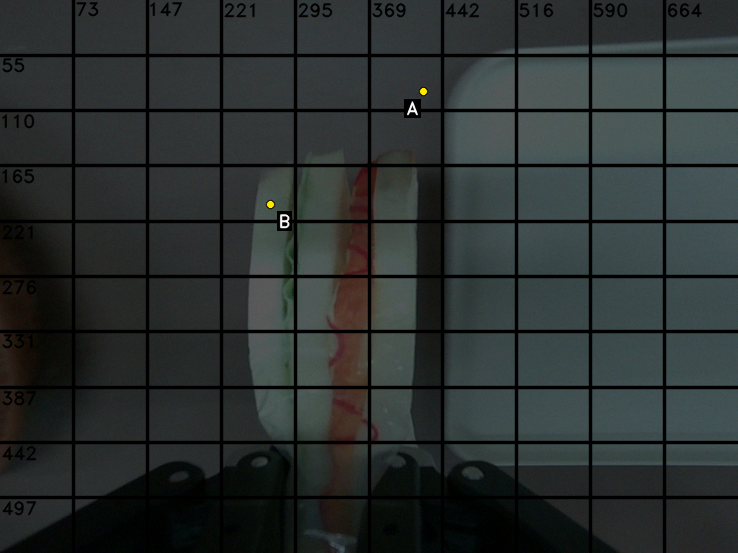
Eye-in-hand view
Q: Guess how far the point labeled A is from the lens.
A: 246 mm
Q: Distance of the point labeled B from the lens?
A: 142 mm
